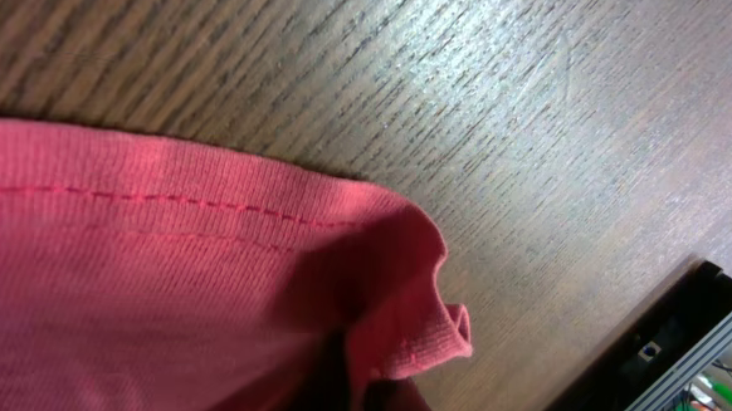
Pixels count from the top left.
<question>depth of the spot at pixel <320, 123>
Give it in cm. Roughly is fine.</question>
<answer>7</answer>
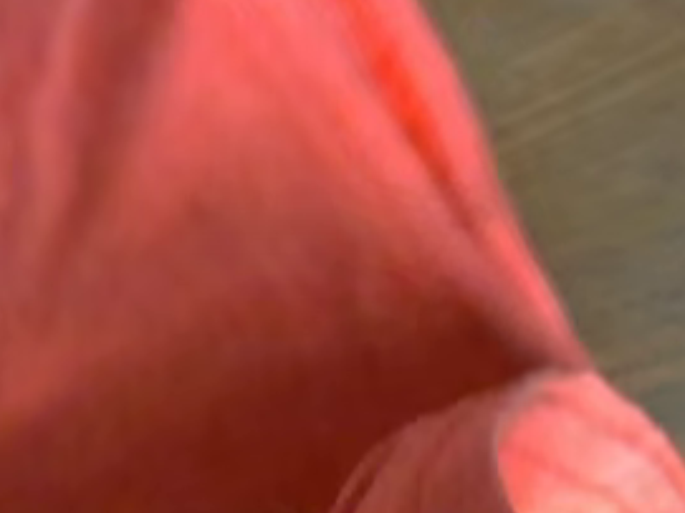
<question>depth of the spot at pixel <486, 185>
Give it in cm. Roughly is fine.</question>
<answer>17</answer>
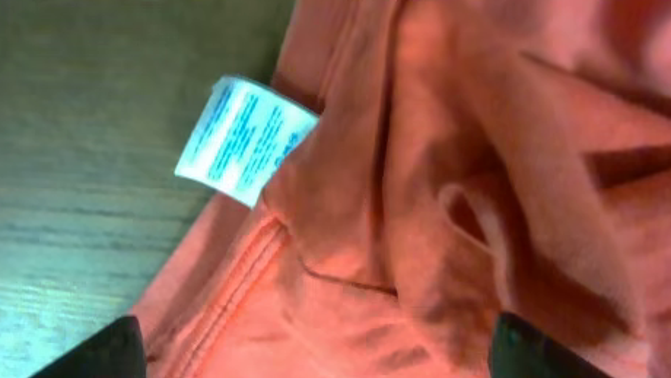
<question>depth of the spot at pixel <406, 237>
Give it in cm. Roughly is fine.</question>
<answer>14</answer>
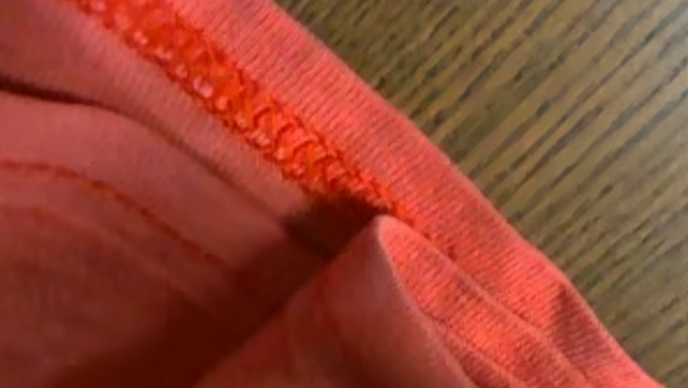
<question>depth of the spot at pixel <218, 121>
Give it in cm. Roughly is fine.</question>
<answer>9</answer>
